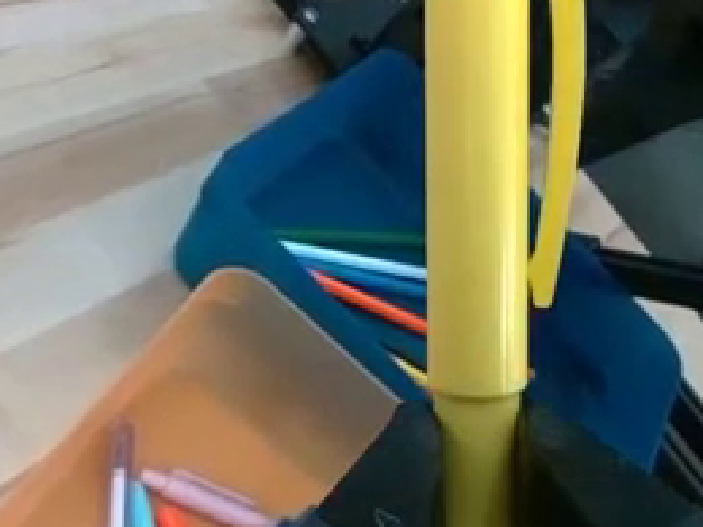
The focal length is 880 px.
distance camera the yellow pen located at [477, 147]
A rough figure will do. Reply in plain English.
=> Approximately 4 inches.
How far is the yellow pen located at [477, 147] away from the surface at [406, 295]? A rough figure will do. Reply in plain English.
=> Approximately 16 inches.
Which one's nearer, the surface at [306, 433] or the surface at [293, 47]? Reply in plain English.
=> Pretty sure it's the surface at [306, 433].
quick q: the surface at [290, 79] farther from cam than the surface at [493, 31]? Answer yes or no.
=> Yes
the depth at the surface at [312, 160]? A rough figure will do. Reply in plain English.
=> 20 inches from the camera.
Compute the norm of the vector from the surface at [290, 79] to the surface at [306, 433]. A rough figure will do. Reply in plain English.
=> Around 10 inches, point to point.
